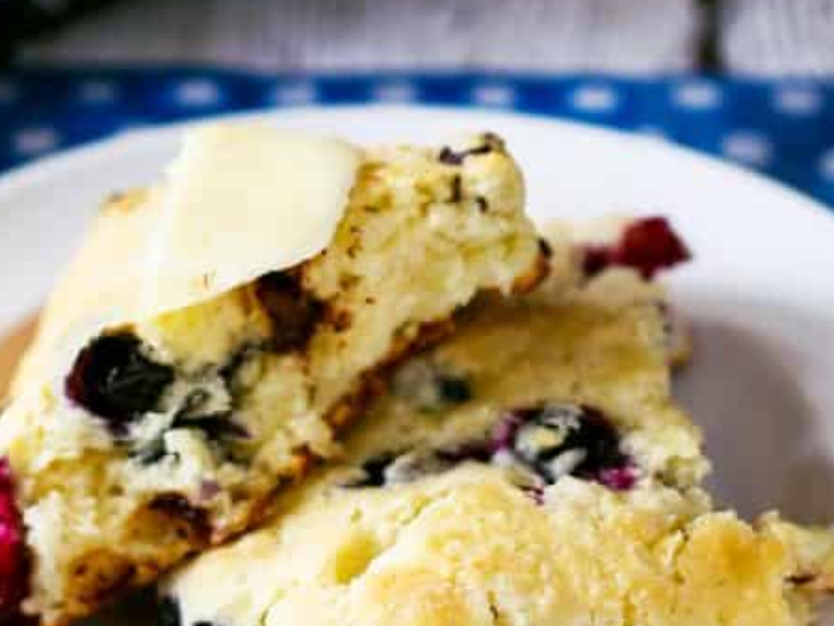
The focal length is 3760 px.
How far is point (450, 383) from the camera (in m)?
0.541
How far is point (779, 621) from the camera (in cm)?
51.3
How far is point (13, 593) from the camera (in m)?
0.530
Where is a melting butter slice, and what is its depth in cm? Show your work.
Location: (242, 208)
Edge pixels: (140, 285), (342, 140)
Apparent size = √((342 − 140)² + (285 − 140)²) = 249 px
Physical size ≈ 3.5 cm
Depth = focal length × physical size / apparent size = 3760 × 3.5 / 249 = 52.9 cm
